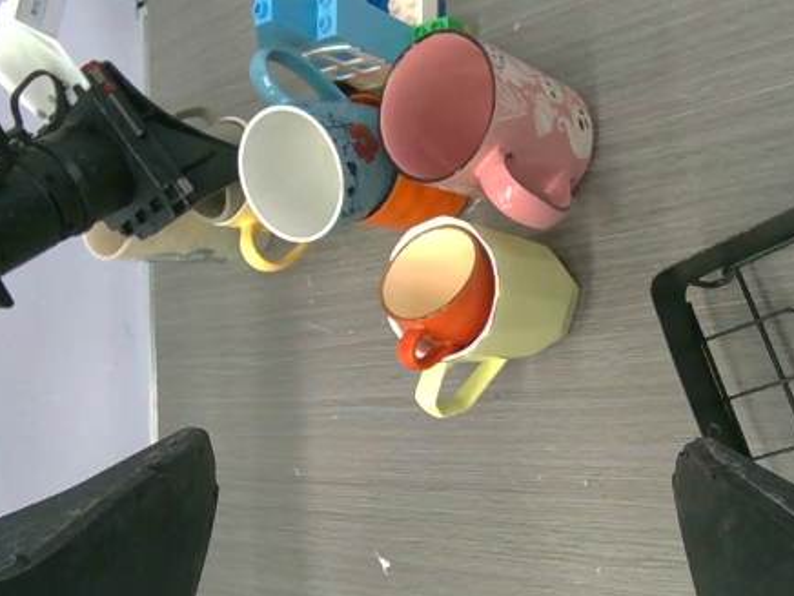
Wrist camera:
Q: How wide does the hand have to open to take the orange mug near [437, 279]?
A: 6.4 centimeters
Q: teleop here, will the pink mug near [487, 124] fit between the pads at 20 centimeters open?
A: Yes
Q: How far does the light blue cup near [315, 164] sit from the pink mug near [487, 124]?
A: 12.0 centimeters
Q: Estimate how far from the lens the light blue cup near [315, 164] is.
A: 48.4 centimeters
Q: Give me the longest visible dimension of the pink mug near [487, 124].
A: 13.3 centimeters
